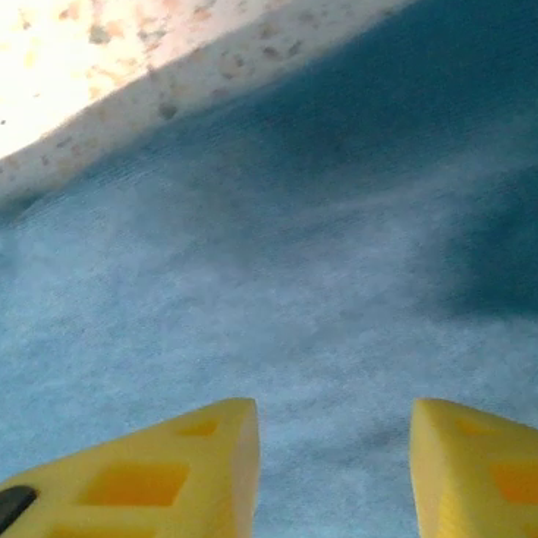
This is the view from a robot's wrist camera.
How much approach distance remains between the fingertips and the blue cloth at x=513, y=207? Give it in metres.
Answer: 0.016 metres
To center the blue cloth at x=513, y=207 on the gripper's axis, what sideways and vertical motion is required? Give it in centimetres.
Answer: 2.9 centimetres right, 3.2 centimetres up
